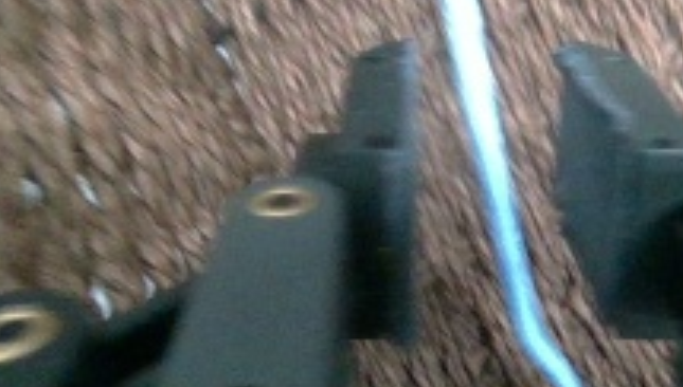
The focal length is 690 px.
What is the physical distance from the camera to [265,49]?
170mm

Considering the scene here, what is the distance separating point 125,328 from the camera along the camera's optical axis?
0.076m

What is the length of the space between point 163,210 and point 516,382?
0.095m

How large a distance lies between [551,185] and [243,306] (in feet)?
0.361

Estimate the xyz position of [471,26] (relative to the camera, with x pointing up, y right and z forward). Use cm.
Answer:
(3.9, 3.1, 15.9)

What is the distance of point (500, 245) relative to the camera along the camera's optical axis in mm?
162

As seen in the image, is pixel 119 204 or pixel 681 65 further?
pixel 119 204

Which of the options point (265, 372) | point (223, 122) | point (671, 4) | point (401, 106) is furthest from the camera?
point (223, 122)

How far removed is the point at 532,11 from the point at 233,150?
3.10 inches

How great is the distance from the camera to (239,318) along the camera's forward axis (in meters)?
0.066

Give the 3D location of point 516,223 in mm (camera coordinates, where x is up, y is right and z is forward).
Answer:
(-7, 42, 162)

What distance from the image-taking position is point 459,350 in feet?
0.547

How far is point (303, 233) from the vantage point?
0.250ft

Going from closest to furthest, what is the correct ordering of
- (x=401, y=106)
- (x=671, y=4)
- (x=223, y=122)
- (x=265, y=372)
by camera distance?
1. (x=265, y=372)
2. (x=401, y=106)
3. (x=671, y=4)
4. (x=223, y=122)

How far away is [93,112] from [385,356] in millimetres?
92

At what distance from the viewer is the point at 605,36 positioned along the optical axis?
0.502ft

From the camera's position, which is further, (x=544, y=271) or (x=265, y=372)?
(x=544, y=271)

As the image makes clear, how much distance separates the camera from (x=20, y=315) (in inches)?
2.88

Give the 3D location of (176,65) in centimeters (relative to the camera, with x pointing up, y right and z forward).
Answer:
(3.1, -3.9, 17.1)

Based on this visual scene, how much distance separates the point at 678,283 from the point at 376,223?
0.038 metres

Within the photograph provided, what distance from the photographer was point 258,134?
0.565 ft
